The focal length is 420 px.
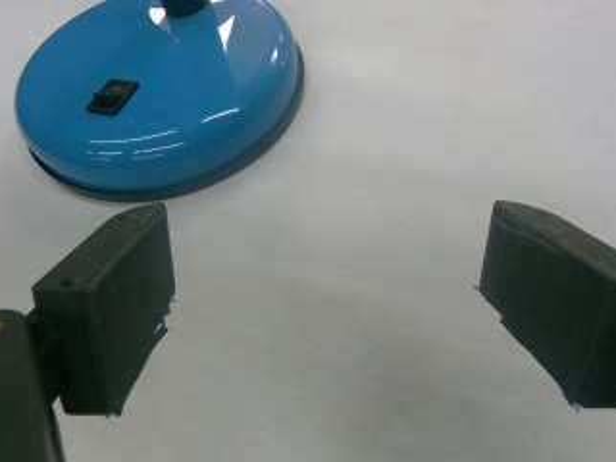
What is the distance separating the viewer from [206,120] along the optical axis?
173mm

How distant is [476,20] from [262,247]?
179 mm

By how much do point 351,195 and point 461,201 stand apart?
0.143ft

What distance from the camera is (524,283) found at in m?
0.086

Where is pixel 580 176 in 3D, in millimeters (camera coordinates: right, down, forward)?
(110, -22, 171)

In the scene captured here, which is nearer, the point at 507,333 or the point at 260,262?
the point at 507,333

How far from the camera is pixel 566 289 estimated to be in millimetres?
76

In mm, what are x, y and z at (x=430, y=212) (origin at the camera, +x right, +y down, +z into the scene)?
(48, -7, 166)

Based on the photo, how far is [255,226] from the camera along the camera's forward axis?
169 millimetres

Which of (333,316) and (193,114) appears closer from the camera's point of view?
(333,316)

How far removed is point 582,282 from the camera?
0.073m

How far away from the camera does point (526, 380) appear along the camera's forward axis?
0.130m

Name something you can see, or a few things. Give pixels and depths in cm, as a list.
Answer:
- small black rocker switch [110, 93]: 17.9 cm

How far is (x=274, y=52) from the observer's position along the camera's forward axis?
0.630 feet

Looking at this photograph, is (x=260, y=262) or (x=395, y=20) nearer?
(x=260, y=262)

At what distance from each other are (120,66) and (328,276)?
0.138 meters

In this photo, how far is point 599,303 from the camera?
0.229 ft

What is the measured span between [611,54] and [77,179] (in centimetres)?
25.9
